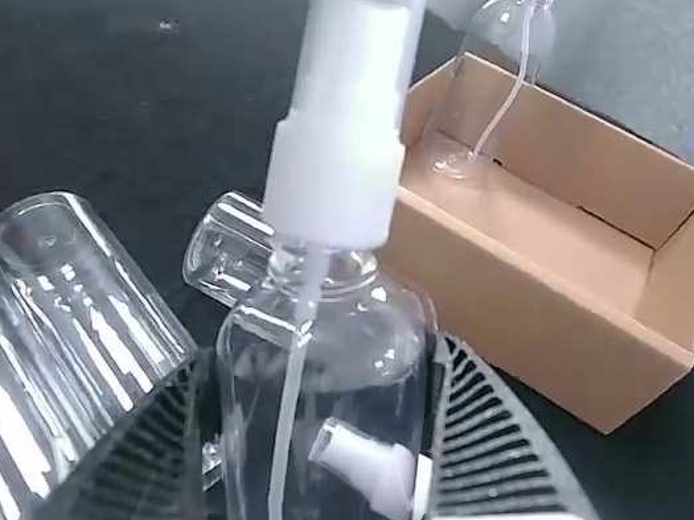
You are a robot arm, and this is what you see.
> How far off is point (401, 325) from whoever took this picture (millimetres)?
120mm
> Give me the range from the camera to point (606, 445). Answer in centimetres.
24.3cm
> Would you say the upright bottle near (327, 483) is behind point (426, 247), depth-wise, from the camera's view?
no
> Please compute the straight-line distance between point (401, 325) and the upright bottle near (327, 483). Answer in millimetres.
36mm
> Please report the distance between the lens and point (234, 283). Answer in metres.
0.231m
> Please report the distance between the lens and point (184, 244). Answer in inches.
9.8in
